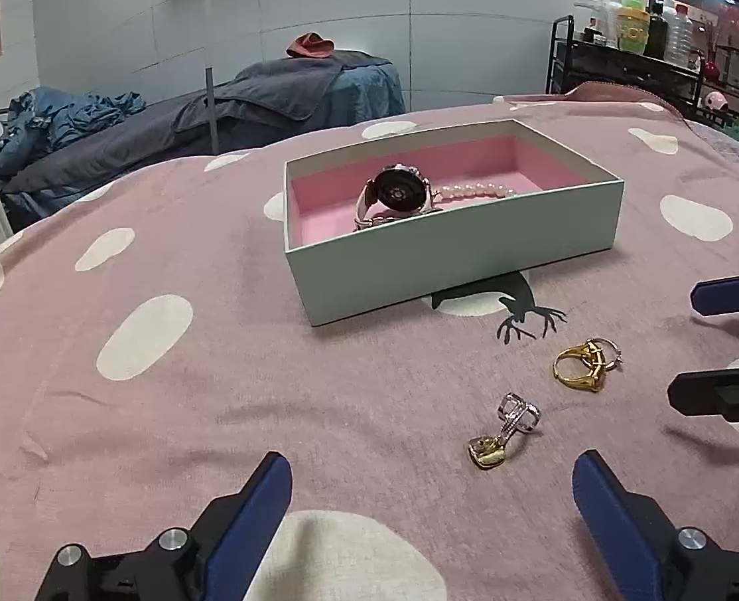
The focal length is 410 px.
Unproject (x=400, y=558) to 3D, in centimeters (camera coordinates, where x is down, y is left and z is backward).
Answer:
(8.0, -0.7, -10.9)

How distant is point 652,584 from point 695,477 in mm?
91

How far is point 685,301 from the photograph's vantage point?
0.181m

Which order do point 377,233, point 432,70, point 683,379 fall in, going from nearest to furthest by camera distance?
1. point 683,379
2. point 377,233
3. point 432,70

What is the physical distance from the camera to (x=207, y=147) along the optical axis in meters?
0.890

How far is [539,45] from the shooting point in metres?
1.128

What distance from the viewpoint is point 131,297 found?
0.849ft

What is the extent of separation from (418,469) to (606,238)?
191 mm

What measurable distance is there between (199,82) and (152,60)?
0.336m

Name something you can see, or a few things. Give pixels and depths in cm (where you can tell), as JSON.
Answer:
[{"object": "thin silver ring", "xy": [609, 354]}, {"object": "watch", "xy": [397, 194], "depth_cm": 29.6}, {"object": "pearl bracelet", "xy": [478, 190]}, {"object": "pale green box", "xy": [458, 270], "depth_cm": 22.2}, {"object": "gold ring", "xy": [579, 366]}]

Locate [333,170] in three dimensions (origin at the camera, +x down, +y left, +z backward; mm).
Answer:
(-106, 31, -322)

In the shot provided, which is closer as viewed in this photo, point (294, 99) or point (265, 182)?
point (265, 182)

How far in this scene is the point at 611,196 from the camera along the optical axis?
20.9 centimetres

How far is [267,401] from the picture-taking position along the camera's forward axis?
6.86 inches

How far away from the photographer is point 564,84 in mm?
802

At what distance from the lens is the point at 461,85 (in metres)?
1.312

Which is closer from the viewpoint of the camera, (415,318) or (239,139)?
(415,318)

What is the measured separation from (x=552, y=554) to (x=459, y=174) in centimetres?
30.9
